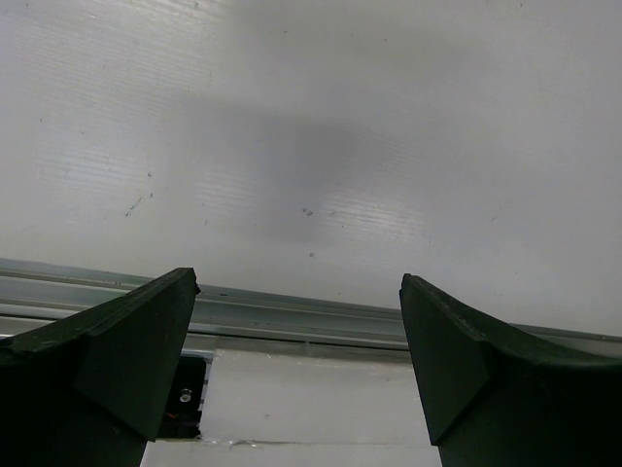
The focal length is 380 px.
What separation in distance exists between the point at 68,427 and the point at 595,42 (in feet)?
1.182

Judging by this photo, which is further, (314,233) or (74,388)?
(314,233)

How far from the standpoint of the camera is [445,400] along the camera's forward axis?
3.92 inches

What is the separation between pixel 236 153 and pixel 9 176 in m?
0.153

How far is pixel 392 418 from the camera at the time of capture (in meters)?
0.449

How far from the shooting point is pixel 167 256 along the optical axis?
0.303 meters

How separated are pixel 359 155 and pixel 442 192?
80 millimetres

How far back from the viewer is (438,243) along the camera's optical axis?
1.100ft

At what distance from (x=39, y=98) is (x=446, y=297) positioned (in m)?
0.263

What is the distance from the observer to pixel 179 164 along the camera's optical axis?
0.268 meters

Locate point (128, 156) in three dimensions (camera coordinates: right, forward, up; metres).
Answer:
(-0.125, 0.260, 0.055)

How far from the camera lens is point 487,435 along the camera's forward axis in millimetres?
77

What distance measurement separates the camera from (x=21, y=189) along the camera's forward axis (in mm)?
260

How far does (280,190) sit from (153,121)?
0.099 meters

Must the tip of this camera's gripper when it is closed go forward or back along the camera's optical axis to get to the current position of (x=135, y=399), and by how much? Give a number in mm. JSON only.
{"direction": "back", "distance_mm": 48}

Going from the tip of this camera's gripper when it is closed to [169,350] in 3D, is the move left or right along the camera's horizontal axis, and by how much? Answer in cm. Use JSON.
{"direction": "left", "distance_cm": 4.1}

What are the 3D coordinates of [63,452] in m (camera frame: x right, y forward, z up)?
(-0.050, 0.076, -0.043)

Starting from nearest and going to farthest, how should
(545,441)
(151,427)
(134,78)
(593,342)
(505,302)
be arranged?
(545,441) → (151,427) → (134,78) → (505,302) → (593,342)

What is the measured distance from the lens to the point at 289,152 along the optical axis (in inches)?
10.82

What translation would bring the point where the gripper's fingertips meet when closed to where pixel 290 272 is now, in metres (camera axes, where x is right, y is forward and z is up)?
(-0.012, 0.179, -0.014)

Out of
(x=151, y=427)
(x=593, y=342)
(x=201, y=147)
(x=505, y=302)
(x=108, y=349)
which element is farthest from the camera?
(x=593, y=342)

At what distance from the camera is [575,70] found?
27.5cm

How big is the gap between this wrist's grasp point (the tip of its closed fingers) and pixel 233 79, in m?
0.158

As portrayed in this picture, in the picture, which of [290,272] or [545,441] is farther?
[290,272]

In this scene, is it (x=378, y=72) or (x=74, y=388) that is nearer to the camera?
(x=74, y=388)

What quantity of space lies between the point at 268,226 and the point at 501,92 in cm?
19.9

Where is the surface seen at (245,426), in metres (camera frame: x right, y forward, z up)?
(-0.072, 0.417, -0.208)
